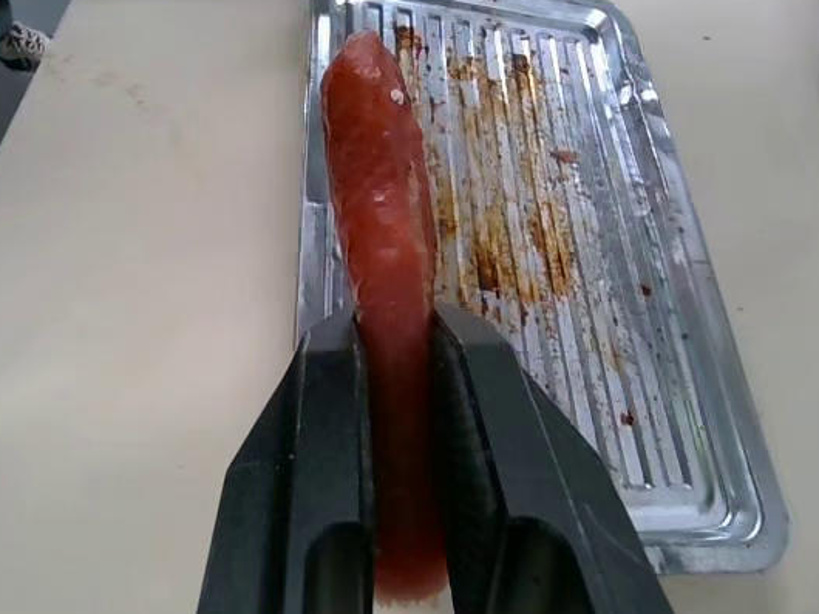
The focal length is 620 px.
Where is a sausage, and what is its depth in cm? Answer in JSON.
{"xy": [387, 279], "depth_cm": 8.8}
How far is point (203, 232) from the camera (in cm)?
19.2
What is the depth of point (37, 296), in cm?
16.8
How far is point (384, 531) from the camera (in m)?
0.08
